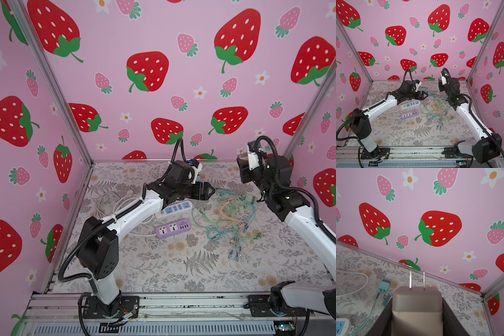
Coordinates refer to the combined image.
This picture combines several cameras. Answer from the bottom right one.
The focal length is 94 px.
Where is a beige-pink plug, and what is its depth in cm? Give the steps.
Location: (417, 307)
Endpoints: (392, 303), (442, 303)
Apparent span = 442 - 392 = 50 px
True span ≈ 4.0 cm
Depth = focal length * true span / apparent span = 94 * 4.0 / 50 = 7.5 cm
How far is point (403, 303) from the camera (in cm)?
7.5
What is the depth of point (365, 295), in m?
0.414
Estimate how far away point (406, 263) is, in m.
0.603
